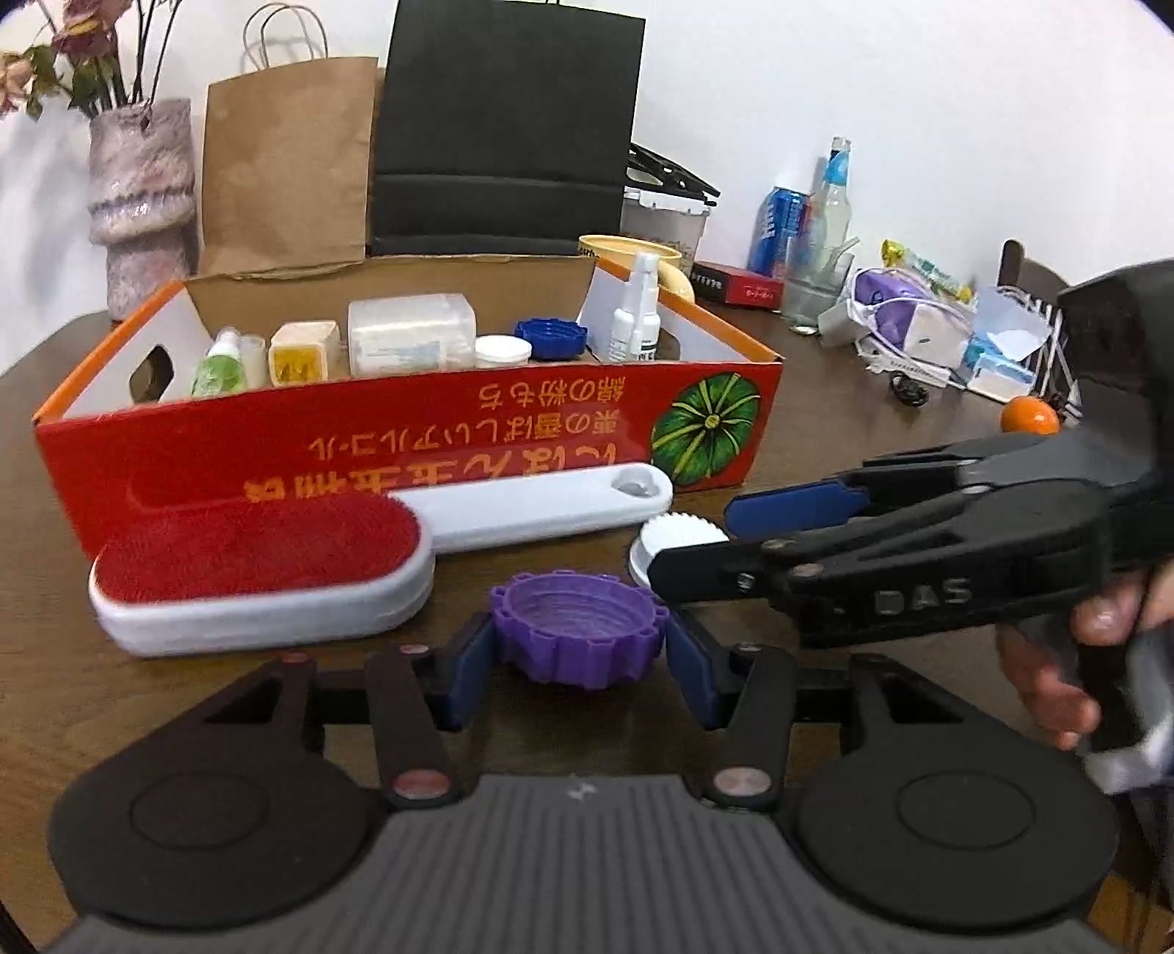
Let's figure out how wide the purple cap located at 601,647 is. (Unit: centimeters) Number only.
4
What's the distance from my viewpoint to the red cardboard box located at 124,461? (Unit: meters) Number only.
0.15
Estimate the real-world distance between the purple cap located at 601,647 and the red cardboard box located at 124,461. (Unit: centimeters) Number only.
18
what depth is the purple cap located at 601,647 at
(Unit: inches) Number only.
5
